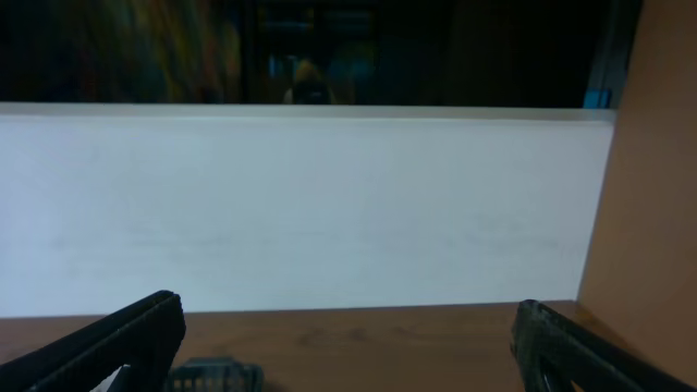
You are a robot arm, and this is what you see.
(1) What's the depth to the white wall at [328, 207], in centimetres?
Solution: 62
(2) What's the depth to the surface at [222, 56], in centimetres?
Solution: 65
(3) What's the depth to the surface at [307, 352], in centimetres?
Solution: 56
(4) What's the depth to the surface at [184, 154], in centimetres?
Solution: 57
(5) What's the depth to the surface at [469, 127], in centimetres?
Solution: 62
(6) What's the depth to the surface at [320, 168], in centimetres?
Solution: 60
